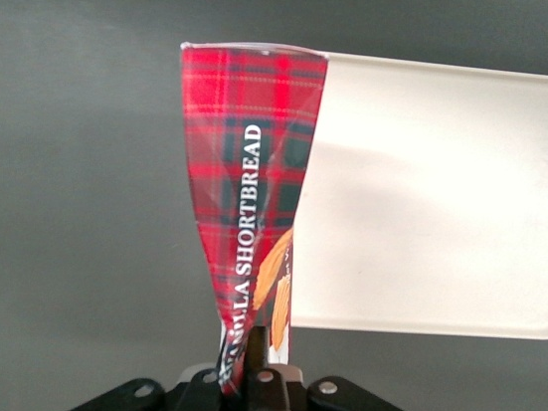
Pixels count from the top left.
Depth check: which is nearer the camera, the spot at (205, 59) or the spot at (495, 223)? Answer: The spot at (205, 59).
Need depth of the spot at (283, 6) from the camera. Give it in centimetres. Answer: 34.1 cm.
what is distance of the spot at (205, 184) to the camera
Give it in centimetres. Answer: 10.6 cm.
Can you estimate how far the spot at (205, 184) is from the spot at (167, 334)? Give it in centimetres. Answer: 34.0 cm.
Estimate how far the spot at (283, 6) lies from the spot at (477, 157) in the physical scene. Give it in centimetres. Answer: 23.1 cm.
